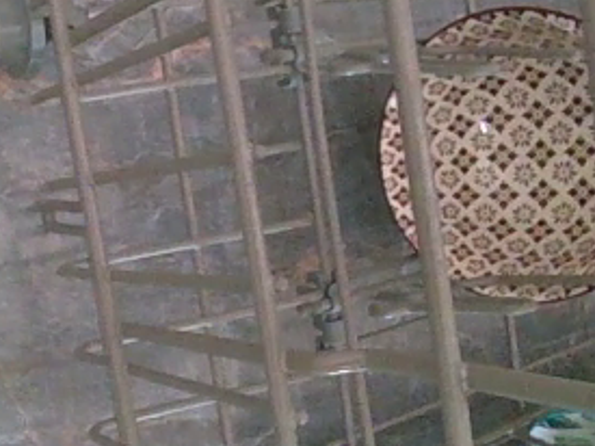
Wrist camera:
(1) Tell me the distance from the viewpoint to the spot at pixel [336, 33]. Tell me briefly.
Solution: Looks like 41.6 cm.
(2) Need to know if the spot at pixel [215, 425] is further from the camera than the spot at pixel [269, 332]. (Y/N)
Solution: Y
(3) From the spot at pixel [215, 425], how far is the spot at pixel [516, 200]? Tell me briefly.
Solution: About 16.8 cm, straight-line.
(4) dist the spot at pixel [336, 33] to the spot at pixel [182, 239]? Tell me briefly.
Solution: 13.1 cm or so.
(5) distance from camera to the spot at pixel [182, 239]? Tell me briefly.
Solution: Around 36.0 cm.
